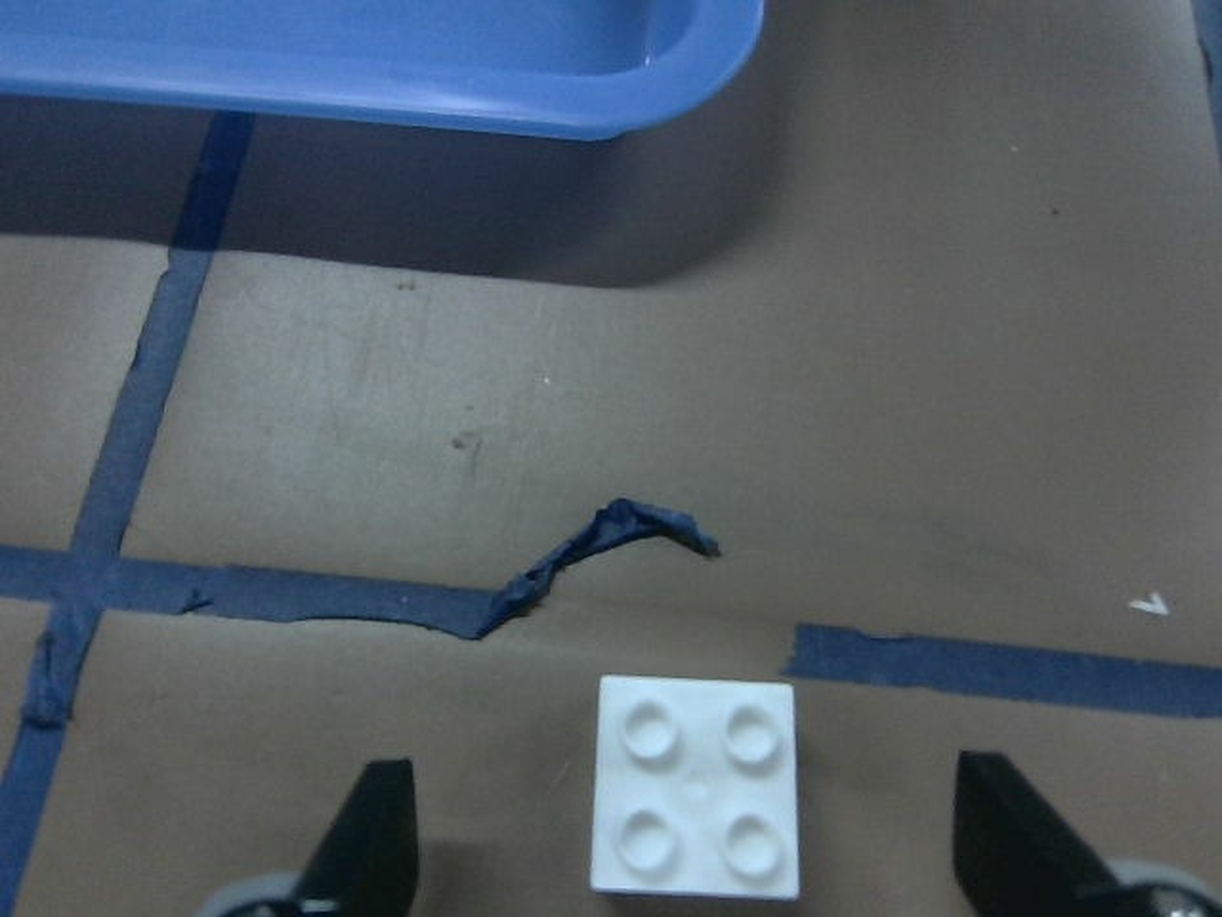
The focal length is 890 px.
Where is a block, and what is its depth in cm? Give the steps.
Location: (695, 784)
Edge pixels: (595, 783), (797, 792)
Size in pixels = sqrt((797 - 595)**2 + (792 - 783)**2) = 202 px
True size ~ 3.2 cm
Distance = focal length * true size / size in pixels = 890 * 3.2 / 202 = 14.1 cm
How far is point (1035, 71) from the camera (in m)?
0.221
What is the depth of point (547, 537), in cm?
17.4
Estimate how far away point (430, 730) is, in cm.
16.1
